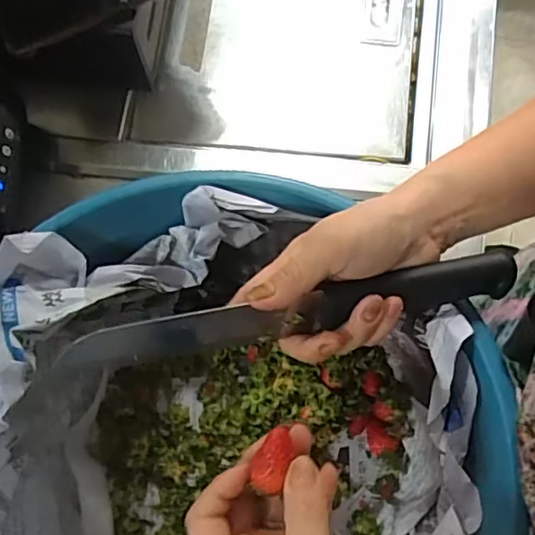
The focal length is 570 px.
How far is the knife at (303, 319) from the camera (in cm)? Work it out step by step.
Edges: (62, 363), (517, 269)
True size parallel to the image plane ~ 26.8 cm
Size in pixels = sqrt((517 - 62)**2 + (363 - 269)**2) = 465 px
Distance from the camera = focal length * true size / size in pixels = 570 * 26.8 / 465 = 32.9 cm
